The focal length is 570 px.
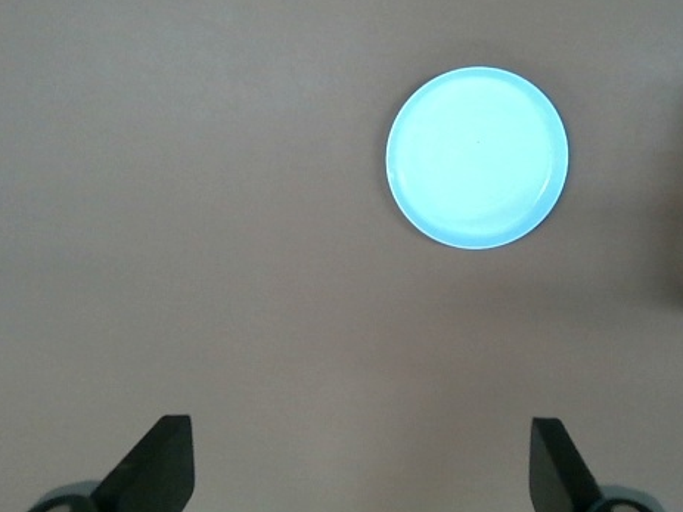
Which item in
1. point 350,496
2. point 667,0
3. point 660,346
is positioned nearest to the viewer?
point 667,0

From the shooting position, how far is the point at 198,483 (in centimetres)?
71.6

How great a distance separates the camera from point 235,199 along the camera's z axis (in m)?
0.633

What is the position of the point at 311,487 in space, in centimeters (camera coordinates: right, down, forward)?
(-3.4, 27.6, 69.8)

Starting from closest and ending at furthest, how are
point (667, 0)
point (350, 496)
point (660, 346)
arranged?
1. point (667, 0)
2. point (660, 346)
3. point (350, 496)

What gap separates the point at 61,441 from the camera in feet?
2.388

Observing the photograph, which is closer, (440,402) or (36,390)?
(440,402)

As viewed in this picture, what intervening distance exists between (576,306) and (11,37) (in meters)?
0.669

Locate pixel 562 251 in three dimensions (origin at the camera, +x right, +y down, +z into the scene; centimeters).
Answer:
(23.8, -0.5, 59.6)

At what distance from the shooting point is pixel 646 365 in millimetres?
610

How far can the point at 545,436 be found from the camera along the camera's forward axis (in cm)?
13.6

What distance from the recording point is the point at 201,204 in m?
0.639

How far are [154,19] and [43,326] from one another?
0.371m

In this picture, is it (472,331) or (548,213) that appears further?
(472,331)

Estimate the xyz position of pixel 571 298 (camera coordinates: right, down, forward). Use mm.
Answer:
(252, 47, 606)

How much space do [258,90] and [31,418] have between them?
0.479m

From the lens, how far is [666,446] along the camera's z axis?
2.058 ft

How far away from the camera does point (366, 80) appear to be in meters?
0.586

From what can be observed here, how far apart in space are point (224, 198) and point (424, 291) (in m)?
0.239

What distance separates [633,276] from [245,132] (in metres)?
0.445

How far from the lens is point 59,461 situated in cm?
73.4

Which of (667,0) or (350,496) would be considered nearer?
(667,0)

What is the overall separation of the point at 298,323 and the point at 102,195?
0.258 metres
